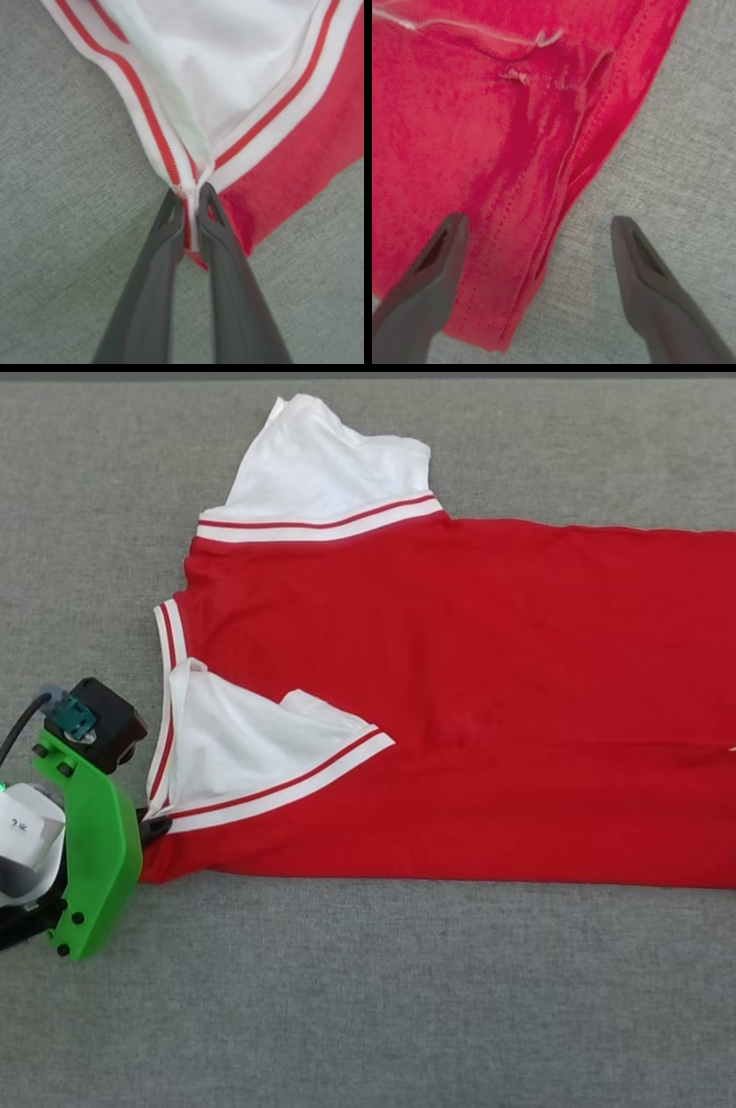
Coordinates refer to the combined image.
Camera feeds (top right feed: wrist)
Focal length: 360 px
Query: From where this photo was taken, how far away is pixel [662, 95], in millimetres? Format: JSON
Result: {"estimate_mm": 122}
Query: What is the direct line distance between pixel [588, 264] and pixel [662, 95], in millimetres? Format: JSON
Result: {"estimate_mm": 62}
Query: Give me the depth of pixel [588, 264]. (in millimetres) Format: JSON
Result: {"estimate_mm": 124}
Query: From the camera, how far is pixel [446, 0], in millimetres? Format: JSON
Result: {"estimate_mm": 115}
Query: How far does pixel [391, 132] lie from the point of view of this shot, in millimetres? Format: JSON
Result: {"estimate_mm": 117}
Query: What depth does the camera see pixel [581, 154] at, in millimetres? Format: JSON
Result: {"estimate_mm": 117}
Query: Pixel [374, 98]: more than 70 millimeters from the lens or not? Format: JSON
Result: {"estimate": true}
